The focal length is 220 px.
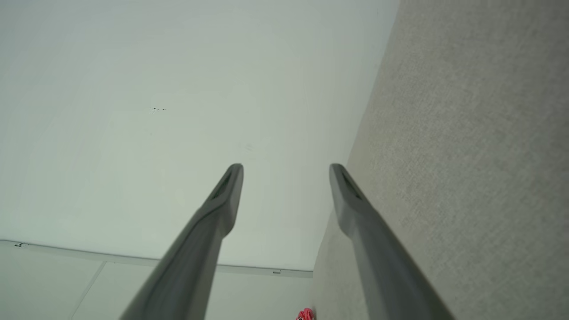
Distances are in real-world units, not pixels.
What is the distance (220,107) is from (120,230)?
30.36 inches

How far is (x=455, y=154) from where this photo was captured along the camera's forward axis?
0.173 metres

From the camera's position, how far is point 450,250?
169mm

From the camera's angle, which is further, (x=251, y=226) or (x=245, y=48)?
(x=251, y=226)

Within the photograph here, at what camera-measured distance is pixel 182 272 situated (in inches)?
2.37

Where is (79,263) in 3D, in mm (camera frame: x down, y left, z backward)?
(465, 891, -901)

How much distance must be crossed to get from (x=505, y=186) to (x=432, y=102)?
0.104 metres

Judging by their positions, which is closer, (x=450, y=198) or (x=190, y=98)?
(x=450, y=198)

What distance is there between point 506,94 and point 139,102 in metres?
0.732

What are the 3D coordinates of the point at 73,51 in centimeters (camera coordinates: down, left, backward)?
(-27.4, 54.1, -53.1)

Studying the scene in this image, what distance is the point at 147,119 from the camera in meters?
0.631

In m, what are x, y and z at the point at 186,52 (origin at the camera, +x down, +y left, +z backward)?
(-0.259, 0.239, -0.527)

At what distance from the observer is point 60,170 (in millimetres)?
745

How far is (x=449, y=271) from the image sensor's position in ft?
0.550

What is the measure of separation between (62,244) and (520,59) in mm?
1576

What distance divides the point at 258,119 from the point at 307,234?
20.46 inches

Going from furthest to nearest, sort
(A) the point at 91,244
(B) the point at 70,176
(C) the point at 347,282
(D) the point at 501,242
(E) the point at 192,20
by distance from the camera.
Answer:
(A) the point at 91,244 → (B) the point at 70,176 → (E) the point at 192,20 → (C) the point at 347,282 → (D) the point at 501,242

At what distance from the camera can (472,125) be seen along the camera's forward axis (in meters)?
0.162

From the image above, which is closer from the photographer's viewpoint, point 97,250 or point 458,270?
point 458,270

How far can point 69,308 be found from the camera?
751 mm

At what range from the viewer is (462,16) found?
0.591 ft

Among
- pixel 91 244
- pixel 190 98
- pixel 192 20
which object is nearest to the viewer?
pixel 192 20

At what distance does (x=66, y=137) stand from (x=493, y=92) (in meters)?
0.996
